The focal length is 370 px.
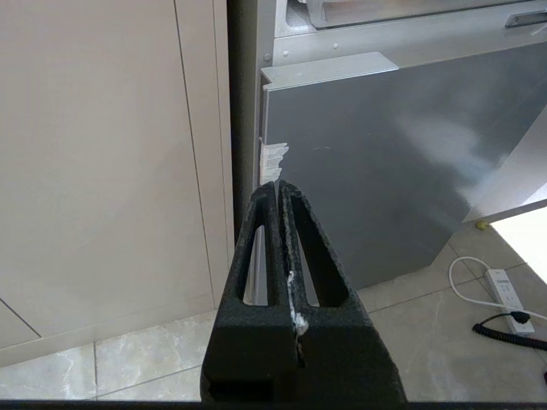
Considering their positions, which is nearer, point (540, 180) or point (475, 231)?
point (540, 180)

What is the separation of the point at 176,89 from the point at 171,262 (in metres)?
0.451

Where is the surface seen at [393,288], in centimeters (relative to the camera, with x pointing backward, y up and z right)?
(-120.0, -26.7, 38.0)

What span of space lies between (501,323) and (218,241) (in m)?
0.882

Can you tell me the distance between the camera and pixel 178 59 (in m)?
0.503

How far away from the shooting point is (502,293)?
1.169 meters

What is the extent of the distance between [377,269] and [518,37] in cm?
66.7

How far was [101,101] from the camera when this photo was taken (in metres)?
0.501

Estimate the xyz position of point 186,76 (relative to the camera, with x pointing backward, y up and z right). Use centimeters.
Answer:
(-52.8, 18.8, -12.8)

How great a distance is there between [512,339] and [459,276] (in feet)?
0.743

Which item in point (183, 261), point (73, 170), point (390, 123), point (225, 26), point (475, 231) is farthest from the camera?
point (475, 231)

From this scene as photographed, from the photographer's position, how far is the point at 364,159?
2.249 ft

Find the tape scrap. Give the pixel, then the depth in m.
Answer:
(273,163), 0.607 m

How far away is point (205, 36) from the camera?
19.64 inches

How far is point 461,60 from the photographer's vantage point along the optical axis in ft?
1.942

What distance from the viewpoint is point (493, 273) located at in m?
1.220

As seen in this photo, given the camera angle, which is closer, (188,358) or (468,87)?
(468,87)

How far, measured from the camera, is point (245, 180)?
0.706m
